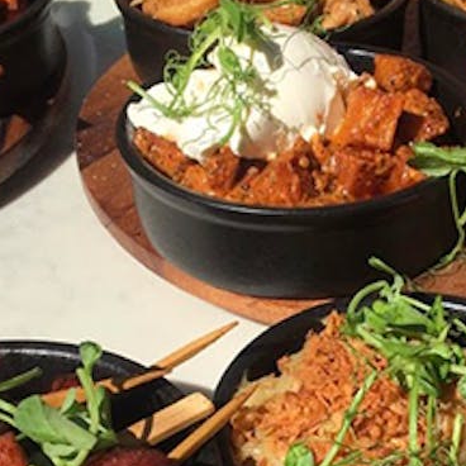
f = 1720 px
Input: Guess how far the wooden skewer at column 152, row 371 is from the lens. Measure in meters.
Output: 0.624
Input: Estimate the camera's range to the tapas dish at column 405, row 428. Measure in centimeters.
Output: 60.7
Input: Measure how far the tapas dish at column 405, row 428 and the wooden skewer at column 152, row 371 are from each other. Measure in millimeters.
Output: 95
